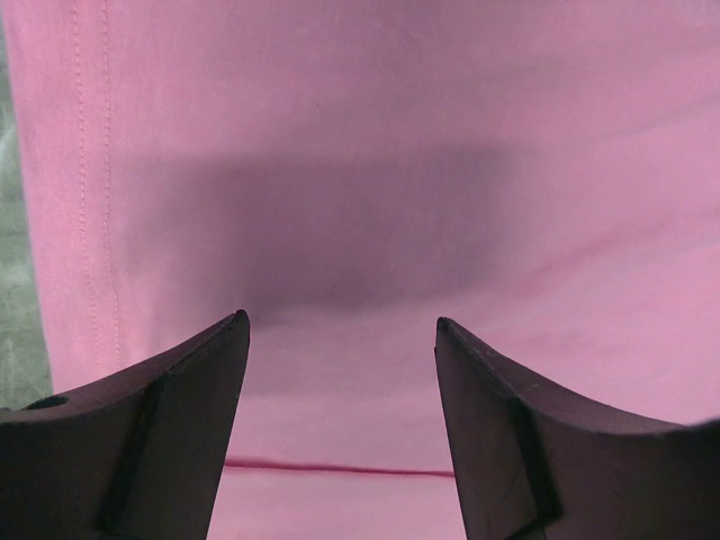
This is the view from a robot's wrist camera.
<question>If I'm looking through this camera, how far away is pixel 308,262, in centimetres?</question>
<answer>15.3 centimetres</answer>
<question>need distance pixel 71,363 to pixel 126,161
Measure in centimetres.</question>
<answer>7.9 centimetres</answer>
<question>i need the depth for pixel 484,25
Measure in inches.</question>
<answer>5.0 inches</answer>
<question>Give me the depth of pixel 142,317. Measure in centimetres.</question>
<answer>15.1 centimetres</answer>
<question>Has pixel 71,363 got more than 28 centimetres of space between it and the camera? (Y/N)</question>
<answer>N</answer>
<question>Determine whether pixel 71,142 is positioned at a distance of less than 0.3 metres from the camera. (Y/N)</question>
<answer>Y</answer>
